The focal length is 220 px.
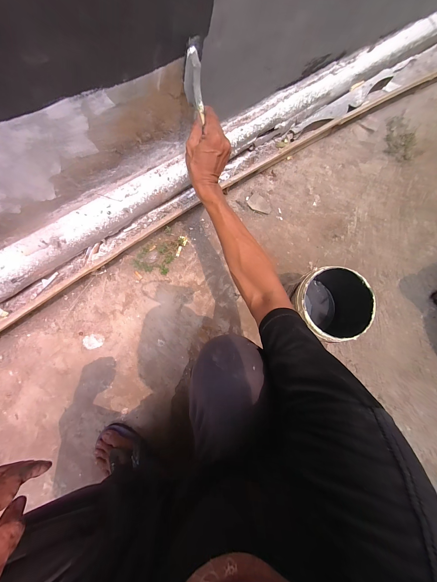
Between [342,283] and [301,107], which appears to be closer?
[342,283]

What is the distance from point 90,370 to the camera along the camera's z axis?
0.58 m

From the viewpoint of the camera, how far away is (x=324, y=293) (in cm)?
61.8

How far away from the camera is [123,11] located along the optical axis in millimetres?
316

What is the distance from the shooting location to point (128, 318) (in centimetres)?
60.7

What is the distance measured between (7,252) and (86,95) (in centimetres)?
39.7

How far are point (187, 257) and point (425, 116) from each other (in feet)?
2.96

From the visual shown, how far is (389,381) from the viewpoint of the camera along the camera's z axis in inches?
25.52

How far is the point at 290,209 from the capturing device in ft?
2.24

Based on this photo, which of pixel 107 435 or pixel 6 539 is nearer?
pixel 6 539

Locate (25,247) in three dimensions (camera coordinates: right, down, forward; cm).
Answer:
(-45.8, -10.6, 54.2)

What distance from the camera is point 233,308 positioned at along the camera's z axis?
2.116 feet

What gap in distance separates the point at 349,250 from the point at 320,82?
19.99 inches

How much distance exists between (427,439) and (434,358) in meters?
0.23

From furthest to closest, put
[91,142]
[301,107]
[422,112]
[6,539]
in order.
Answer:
[422,112]
[301,107]
[91,142]
[6,539]

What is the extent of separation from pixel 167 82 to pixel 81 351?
63.1cm

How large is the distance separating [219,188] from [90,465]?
69.6 centimetres

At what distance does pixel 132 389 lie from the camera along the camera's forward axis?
58.6 cm

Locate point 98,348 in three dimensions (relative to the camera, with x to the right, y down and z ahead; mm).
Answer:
(-312, 148, 592)

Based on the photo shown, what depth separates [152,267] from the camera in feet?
2.04

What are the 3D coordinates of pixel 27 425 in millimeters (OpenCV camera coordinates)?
(-454, 319, 547)

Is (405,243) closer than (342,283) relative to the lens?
No

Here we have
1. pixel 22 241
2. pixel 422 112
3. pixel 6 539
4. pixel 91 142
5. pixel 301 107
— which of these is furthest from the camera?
pixel 422 112
